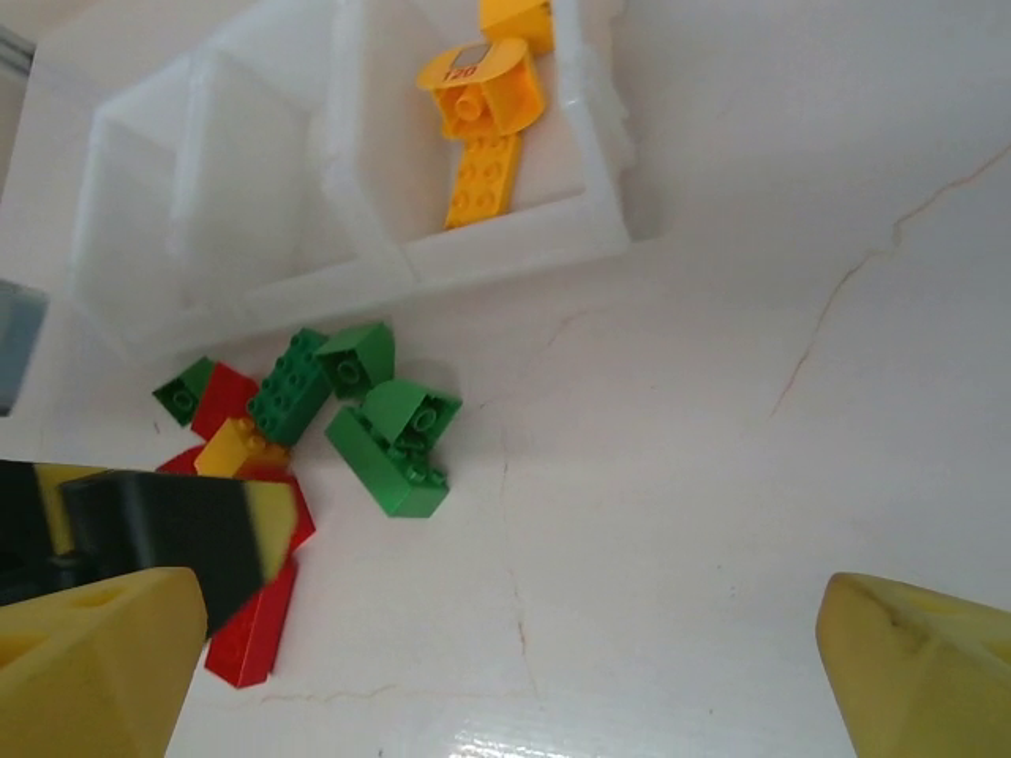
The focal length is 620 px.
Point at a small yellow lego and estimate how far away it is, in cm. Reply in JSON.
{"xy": [485, 87], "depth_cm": 29.7}
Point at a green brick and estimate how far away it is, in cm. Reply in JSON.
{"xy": [402, 482], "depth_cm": 29.2}
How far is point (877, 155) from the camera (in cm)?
24.5
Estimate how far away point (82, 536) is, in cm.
17.0
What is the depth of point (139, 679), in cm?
8.0
